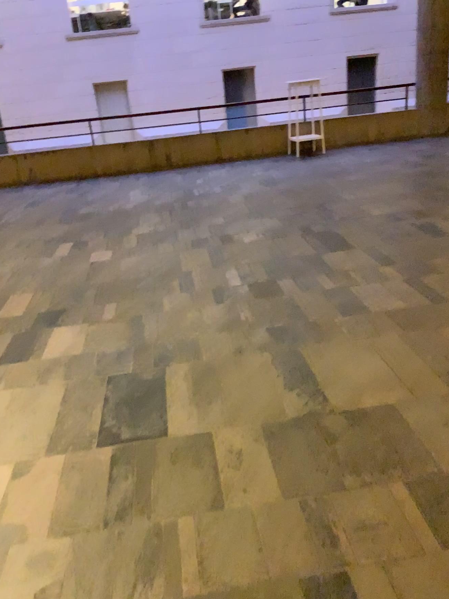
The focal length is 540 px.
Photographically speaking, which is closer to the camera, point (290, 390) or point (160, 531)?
point (160, 531)

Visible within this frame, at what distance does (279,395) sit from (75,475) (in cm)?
94

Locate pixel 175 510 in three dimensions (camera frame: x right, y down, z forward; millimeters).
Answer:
(-168, 722, 1865)

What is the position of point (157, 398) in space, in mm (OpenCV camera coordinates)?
(-315, 465, 2558)

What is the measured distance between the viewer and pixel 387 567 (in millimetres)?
1594

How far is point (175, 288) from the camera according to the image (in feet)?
12.9

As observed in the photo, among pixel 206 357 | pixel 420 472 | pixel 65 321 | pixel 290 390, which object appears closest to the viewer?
pixel 420 472

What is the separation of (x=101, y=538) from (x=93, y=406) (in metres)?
0.84

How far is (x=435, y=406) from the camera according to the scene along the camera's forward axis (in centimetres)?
227

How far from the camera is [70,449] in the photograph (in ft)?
7.36

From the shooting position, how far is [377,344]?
2819mm

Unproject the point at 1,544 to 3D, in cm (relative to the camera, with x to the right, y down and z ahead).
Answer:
(-74, 81, 181)

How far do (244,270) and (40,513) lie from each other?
2.55 meters

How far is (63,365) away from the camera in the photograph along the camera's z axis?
298 centimetres

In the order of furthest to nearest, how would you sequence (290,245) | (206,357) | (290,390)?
(290,245) → (206,357) → (290,390)

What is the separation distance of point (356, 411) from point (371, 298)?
1.21m

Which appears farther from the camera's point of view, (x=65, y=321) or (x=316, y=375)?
(x=65, y=321)

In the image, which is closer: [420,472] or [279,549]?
[279,549]

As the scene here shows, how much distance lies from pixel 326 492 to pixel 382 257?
8.27 feet

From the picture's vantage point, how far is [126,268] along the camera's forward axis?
14.8 ft

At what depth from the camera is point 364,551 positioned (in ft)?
5.41

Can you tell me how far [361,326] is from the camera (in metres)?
3.02

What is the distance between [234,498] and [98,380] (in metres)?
1.14
